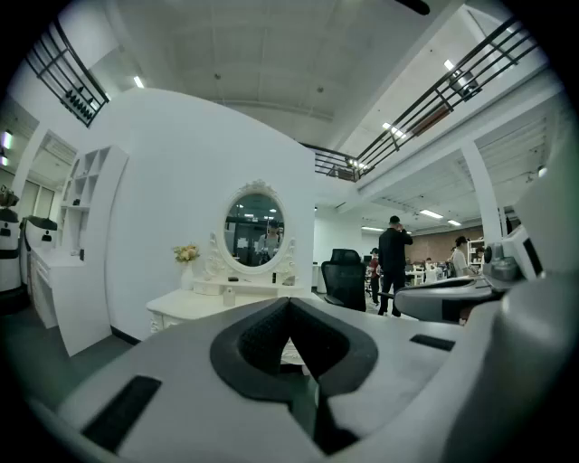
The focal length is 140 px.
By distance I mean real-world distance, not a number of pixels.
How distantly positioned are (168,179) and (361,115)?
15.336ft

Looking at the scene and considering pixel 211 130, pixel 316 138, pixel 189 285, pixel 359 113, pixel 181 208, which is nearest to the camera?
pixel 189 285

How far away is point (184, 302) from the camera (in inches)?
23.25

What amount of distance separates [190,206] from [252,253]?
605 millimetres

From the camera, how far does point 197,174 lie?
37.15 inches

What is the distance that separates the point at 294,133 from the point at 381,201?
3.35 m

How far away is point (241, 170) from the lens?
1.01 m

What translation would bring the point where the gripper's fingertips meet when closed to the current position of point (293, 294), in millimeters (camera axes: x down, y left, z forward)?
(354, -24, 736)

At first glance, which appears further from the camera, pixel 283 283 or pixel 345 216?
pixel 345 216

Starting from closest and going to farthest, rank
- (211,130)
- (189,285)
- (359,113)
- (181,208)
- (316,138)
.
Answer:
(189,285) → (181,208) → (211,130) → (359,113) → (316,138)

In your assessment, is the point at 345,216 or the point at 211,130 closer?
the point at 211,130

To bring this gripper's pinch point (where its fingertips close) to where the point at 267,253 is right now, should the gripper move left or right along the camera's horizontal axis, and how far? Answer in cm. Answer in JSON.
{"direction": "left", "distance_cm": 16.8}

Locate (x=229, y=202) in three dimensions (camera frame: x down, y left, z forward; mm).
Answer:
(-221, 437, 951)

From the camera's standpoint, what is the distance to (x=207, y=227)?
2.998 ft

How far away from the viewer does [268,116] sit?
3579 millimetres

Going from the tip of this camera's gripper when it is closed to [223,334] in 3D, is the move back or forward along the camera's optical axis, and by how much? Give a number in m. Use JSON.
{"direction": "back", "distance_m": 0.058}

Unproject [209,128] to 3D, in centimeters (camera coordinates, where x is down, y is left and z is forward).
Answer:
(-99.0, 75.7, 101.8)

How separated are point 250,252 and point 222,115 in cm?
141.4

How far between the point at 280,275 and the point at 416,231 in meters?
6.07

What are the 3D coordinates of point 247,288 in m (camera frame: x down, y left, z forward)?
(0.391, 0.282, 0.878)

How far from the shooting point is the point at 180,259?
2.510 ft

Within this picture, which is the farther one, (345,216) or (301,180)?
(345,216)

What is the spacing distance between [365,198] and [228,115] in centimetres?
301.7

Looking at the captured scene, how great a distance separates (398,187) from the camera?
230.7 centimetres

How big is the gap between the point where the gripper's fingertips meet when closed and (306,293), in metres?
0.97

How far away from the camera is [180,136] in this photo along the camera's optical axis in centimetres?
95.4

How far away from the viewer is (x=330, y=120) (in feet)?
12.40
